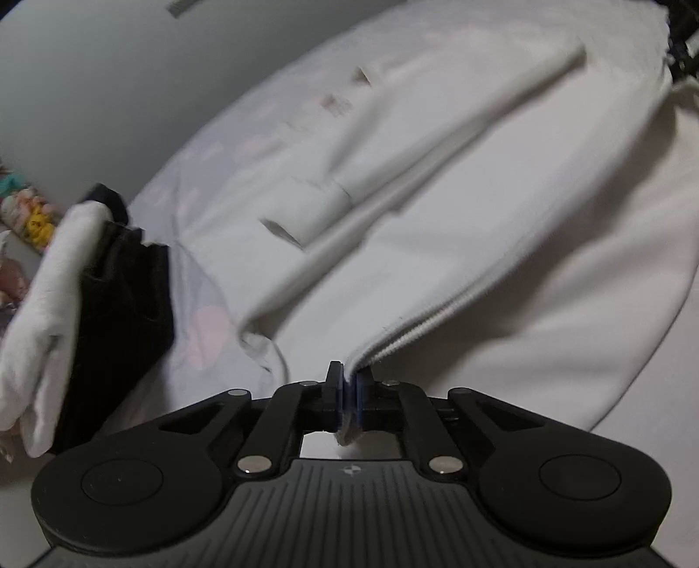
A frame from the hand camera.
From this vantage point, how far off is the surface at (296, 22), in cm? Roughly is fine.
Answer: 123 centimeters
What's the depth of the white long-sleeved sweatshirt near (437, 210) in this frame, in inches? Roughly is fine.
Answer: 10 inches
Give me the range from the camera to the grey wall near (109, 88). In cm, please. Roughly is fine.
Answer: 101 centimeters
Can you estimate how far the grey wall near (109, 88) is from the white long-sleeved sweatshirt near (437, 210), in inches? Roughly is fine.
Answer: 69 inches
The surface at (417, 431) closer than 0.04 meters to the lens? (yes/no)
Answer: No
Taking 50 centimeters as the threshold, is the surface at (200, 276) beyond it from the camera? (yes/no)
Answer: No
